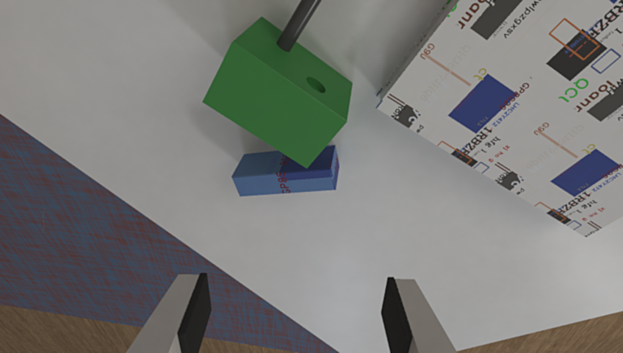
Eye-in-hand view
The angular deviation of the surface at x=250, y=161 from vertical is 0°.
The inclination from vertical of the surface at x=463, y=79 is 90°.
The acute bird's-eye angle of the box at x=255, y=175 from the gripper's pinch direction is 15°.
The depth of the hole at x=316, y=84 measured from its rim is 0.4 centimeters.
